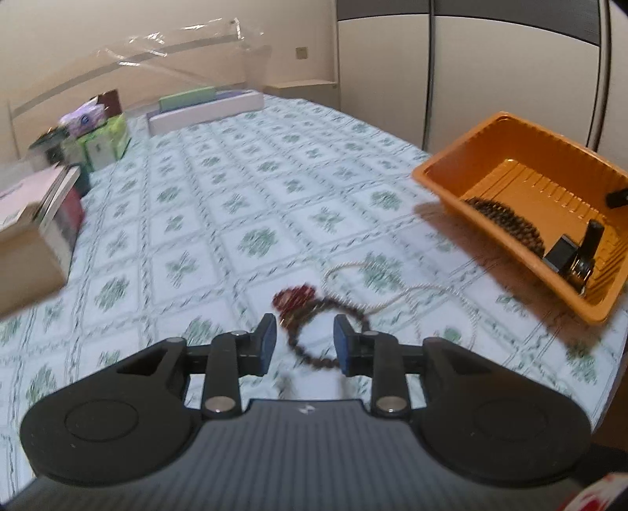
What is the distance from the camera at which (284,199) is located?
0.377 m

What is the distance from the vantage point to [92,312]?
9.17 inches

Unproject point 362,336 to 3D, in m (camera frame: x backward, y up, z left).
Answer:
(-0.102, -0.032, -0.020)

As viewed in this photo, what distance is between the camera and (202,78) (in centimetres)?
146.0

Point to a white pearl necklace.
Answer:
(403,294)

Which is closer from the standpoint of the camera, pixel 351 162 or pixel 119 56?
pixel 351 162

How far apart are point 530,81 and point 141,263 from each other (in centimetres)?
135.0

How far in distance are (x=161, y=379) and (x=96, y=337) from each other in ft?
0.708

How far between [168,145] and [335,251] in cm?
54.7

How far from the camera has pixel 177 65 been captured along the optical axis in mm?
1351

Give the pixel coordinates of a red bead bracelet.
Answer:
(294, 299)

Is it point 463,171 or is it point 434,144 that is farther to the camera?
point 434,144

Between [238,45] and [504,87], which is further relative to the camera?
[238,45]

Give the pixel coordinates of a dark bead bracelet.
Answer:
[326, 334]

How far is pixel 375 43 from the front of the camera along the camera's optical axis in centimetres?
141.5

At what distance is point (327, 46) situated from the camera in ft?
5.768

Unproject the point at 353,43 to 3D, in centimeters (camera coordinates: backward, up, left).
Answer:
(-157.7, 136.4, -31.2)

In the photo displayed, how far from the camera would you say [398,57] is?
4.360 feet

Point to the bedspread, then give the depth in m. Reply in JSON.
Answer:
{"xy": [220, 189], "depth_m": 0.417}

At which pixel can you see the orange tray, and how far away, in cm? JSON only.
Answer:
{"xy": [487, 134], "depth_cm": 32.4}

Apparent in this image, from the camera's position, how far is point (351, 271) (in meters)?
0.266

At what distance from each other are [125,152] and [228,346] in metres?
0.737
